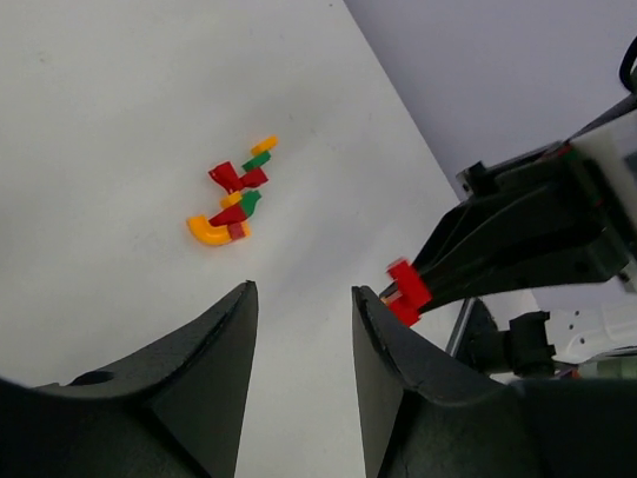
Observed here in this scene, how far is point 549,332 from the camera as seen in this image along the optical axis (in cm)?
60.7

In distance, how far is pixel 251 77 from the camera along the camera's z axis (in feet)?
1.786

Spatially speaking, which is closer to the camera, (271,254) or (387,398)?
(387,398)

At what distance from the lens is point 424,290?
0.234m

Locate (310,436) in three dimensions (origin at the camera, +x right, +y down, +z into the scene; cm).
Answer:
(-0.8, 19.7, 46.0)

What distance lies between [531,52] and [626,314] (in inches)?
16.35

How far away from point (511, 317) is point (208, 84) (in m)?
0.682

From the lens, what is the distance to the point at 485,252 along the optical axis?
238mm

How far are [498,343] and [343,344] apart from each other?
277mm

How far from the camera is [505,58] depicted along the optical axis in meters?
0.723

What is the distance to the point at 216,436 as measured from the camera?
9.5cm

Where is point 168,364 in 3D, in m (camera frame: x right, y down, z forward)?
(-0.027, 0.023, 0.083)

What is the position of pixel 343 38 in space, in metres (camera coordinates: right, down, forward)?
(0.039, -0.315, 0.721)

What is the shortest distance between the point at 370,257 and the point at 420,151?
282 mm

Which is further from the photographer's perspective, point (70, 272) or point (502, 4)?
point (502, 4)

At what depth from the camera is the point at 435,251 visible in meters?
0.286

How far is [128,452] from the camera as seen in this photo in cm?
5.6

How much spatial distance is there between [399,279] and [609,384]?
0.196 metres

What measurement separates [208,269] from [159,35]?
0.798 feet

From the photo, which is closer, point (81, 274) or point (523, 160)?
point (523, 160)

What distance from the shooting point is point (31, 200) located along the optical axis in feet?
1.107

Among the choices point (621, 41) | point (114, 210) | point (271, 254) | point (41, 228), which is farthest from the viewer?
point (621, 41)

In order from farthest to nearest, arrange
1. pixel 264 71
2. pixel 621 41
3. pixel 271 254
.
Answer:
pixel 621 41, pixel 264 71, pixel 271 254
